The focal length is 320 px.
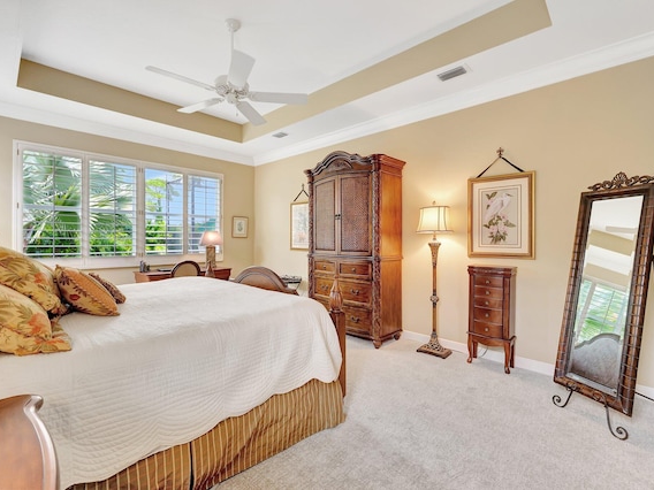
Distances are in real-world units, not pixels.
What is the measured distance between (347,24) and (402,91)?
3.01 ft

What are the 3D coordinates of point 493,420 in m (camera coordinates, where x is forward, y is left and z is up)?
(2.20, -1.14, -1.20)

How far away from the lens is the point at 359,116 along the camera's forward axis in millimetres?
4130

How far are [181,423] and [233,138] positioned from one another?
4610mm

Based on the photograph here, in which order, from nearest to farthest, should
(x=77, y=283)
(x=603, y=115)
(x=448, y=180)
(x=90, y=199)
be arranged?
(x=77, y=283) → (x=603, y=115) → (x=448, y=180) → (x=90, y=199)

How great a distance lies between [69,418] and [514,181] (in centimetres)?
361

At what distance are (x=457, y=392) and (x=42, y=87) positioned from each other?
5.13 meters

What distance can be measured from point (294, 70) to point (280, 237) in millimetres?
2796

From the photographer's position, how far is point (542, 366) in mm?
2983

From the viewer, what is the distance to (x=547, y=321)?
9.81 ft

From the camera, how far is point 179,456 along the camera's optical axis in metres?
1.43

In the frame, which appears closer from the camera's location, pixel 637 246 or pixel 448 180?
pixel 637 246

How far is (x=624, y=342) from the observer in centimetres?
221

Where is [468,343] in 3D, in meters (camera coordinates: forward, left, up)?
(3.23, -1.42, -0.99)

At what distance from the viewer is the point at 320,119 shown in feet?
13.7

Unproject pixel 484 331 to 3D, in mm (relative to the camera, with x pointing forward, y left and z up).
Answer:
(3085, -1508, -833)

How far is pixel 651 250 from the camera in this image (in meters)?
2.21

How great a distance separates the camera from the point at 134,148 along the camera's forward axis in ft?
15.5

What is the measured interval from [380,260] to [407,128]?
170cm

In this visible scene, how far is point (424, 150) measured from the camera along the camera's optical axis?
12.5 feet

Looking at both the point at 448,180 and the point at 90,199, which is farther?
the point at 90,199

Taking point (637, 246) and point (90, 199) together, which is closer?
point (637, 246)

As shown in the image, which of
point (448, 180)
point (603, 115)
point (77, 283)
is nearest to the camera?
point (77, 283)
